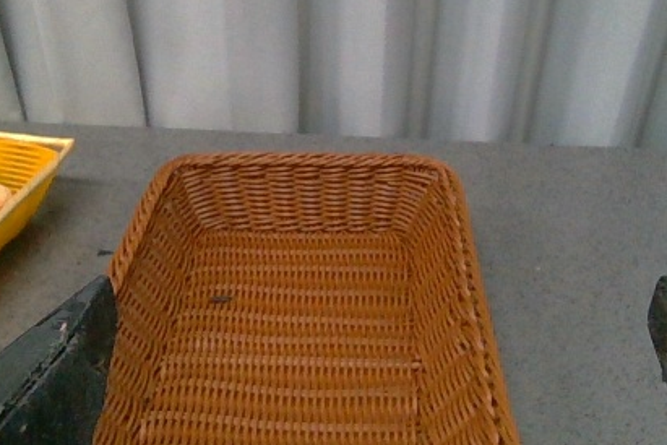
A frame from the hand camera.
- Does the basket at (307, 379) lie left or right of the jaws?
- I'd say left.
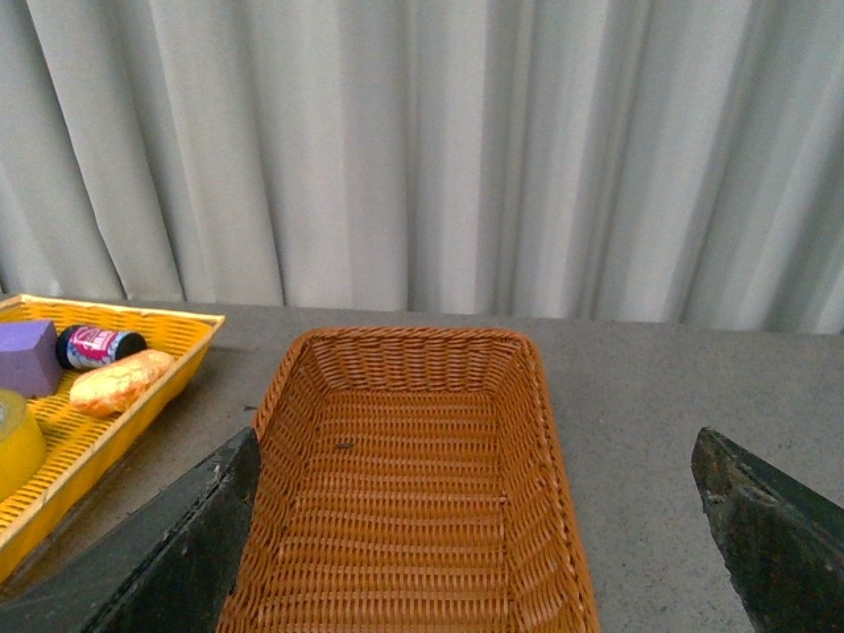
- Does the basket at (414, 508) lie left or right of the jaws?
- I'd say left.
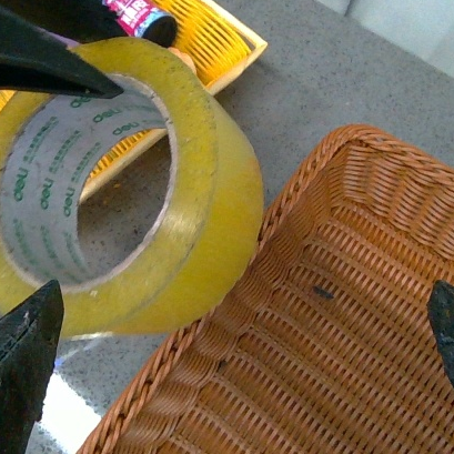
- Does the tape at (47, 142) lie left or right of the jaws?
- I'd say left.
